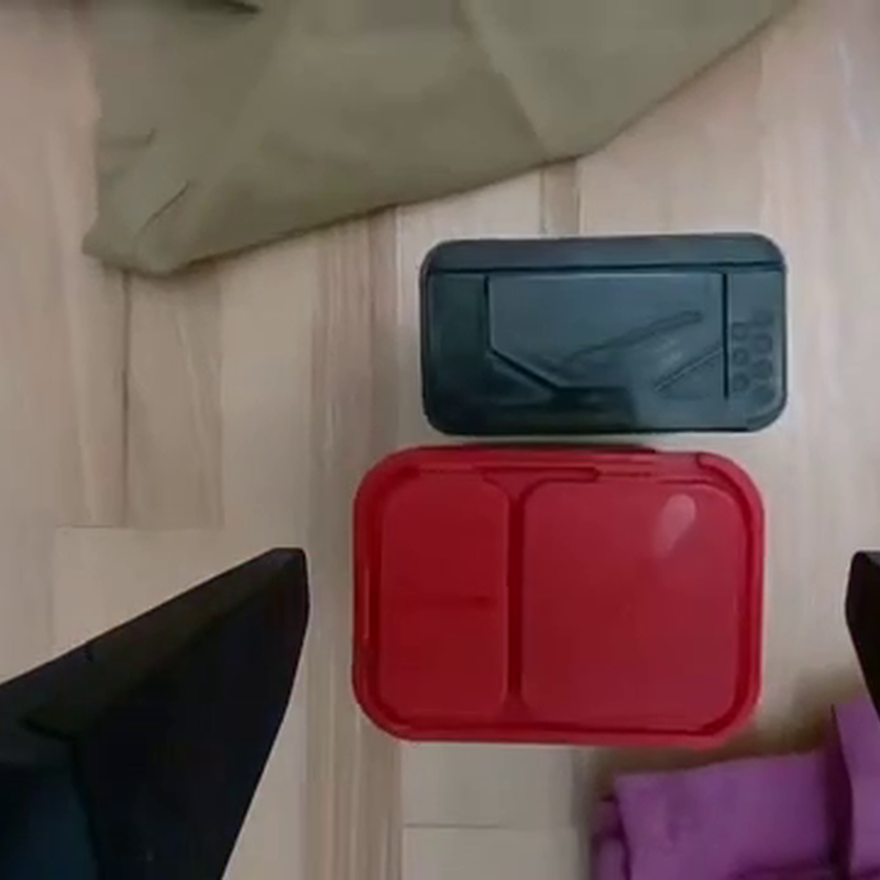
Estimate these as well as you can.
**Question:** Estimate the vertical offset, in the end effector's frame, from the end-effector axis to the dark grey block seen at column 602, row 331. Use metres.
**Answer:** Up 0.029 m.

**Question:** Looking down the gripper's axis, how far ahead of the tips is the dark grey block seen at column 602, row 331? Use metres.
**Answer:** 0.025 m.

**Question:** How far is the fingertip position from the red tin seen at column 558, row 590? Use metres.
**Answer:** 0.015 m.

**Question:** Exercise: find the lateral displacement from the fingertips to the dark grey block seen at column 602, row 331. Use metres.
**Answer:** Right 0.005 m.

